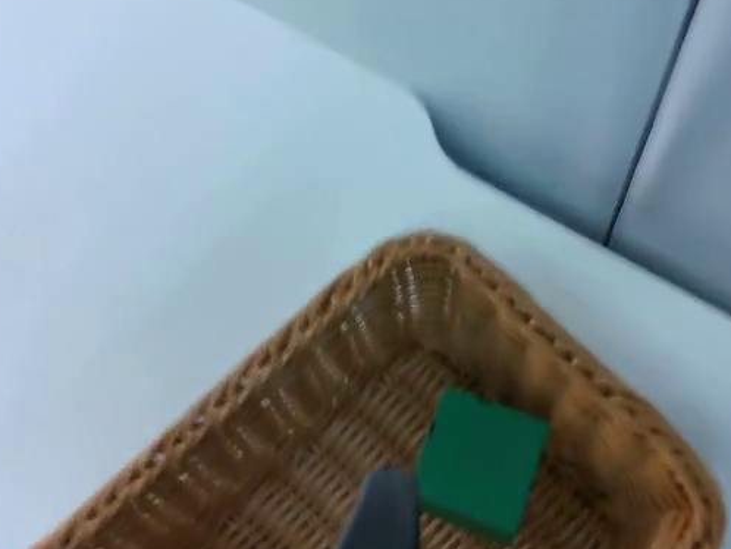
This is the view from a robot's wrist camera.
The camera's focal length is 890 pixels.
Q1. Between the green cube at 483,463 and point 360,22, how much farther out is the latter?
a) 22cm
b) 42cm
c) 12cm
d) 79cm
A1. c

